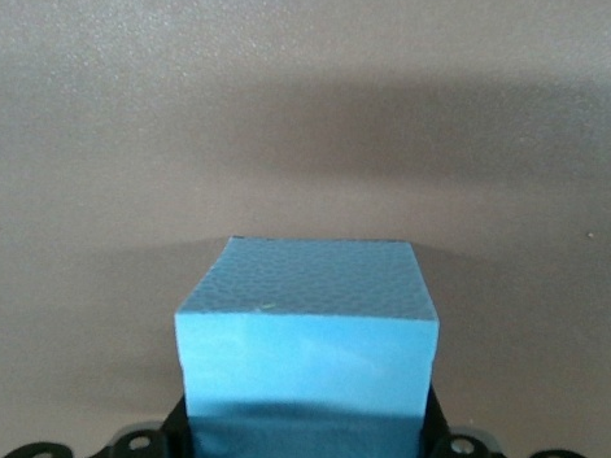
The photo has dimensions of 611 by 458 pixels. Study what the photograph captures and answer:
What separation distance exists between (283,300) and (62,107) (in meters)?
0.094

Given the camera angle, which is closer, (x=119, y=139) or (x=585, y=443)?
(x=119, y=139)

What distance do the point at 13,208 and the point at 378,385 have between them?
0.129m

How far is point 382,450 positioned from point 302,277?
0.161 feet

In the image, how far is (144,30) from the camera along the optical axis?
15.1 centimetres

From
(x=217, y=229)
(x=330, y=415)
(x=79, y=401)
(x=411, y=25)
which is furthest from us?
(x=79, y=401)

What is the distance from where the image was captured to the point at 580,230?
6.38 inches

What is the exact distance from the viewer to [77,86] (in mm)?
157

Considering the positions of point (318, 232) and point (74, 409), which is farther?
point (74, 409)

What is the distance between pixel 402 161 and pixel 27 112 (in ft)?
0.382

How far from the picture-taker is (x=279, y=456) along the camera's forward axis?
0.129 metres

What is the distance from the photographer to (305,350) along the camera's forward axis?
11.9cm

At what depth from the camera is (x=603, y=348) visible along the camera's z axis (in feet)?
0.569

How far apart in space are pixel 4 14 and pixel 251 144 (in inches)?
3.12

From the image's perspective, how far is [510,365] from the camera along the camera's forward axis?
0.177 metres

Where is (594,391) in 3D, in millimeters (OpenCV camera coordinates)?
(108, 61, 179)

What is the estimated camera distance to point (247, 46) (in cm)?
15.1

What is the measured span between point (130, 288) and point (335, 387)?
0.086 m

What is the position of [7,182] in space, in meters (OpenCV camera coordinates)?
(-0.094, -0.015, 0.166)

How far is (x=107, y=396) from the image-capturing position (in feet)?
0.611

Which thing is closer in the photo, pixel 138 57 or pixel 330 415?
pixel 330 415

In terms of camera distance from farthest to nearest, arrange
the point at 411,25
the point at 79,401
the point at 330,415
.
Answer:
the point at 79,401 > the point at 411,25 > the point at 330,415

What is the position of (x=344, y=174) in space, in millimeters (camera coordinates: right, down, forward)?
(13, -17, 160)
